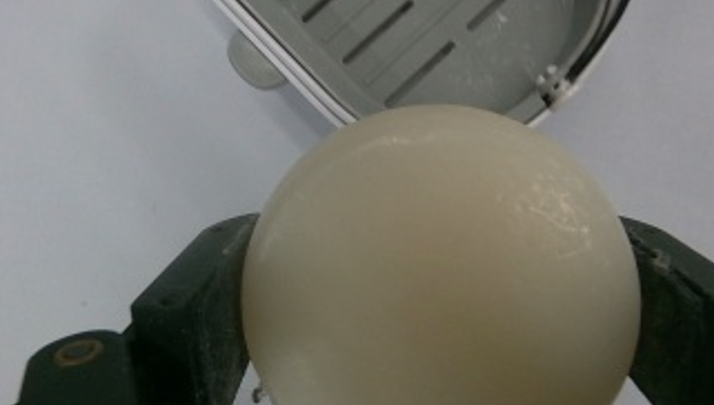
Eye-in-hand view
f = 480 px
small grey tray pixel: [419, 21]
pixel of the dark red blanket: Dark red blanket not visible.
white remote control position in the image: Can't see any white remote control.
sensor-to-pixel [7, 143] distance: 8.2in.
